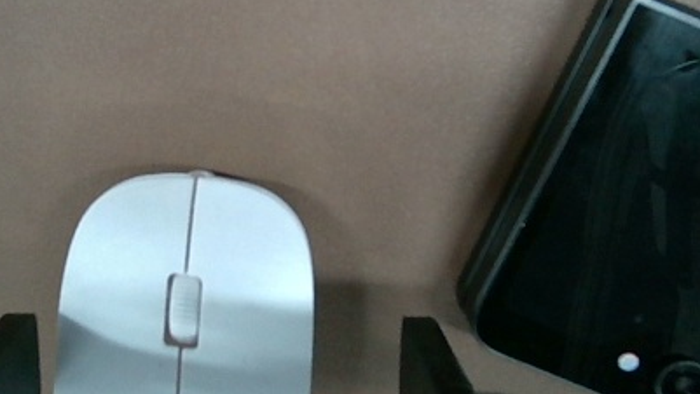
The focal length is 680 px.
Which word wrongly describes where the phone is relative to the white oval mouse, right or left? left
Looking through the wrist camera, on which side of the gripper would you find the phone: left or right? right
